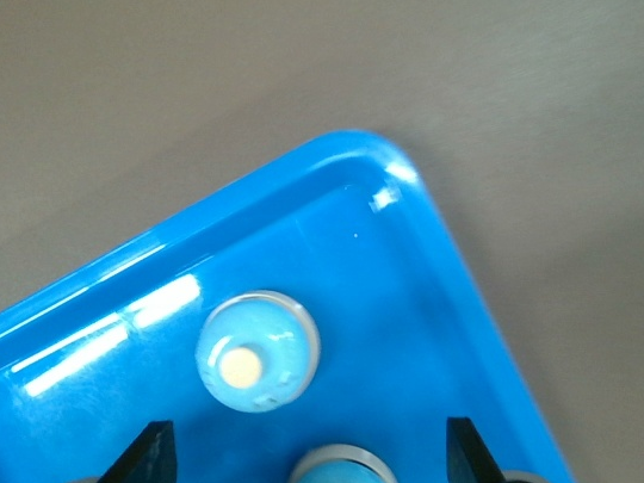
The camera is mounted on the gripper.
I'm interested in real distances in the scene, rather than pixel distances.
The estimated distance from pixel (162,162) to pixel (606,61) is twenty-five centimetres.
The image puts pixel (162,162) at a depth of twenty-seven centimetres.
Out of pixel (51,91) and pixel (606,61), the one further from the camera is pixel (51,91).
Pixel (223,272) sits twenty-six centimetres from the camera.
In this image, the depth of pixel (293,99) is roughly twenty-six centimetres.
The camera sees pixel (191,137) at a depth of twenty-seven centimetres.
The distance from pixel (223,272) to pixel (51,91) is fifteen centimetres.
